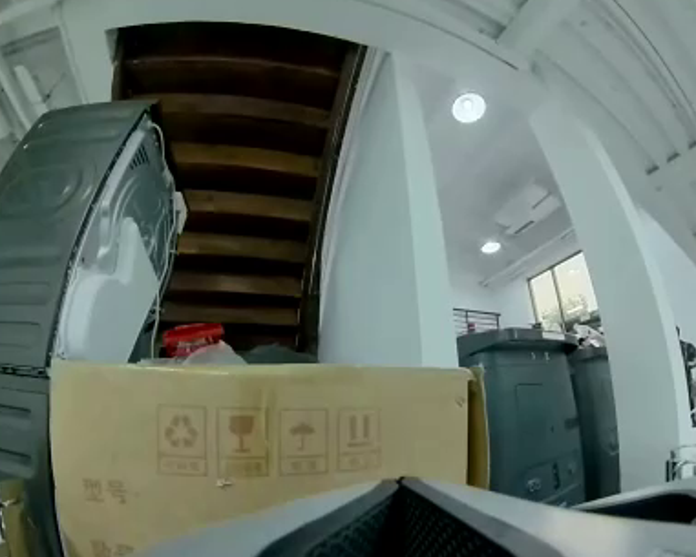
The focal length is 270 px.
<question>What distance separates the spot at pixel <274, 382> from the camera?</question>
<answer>Estimated at 26 cm.</answer>
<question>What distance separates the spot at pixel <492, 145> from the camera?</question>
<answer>Estimated at 404 cm.</answer>
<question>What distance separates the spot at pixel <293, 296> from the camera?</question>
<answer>Estimated at 194 cm.</answer>
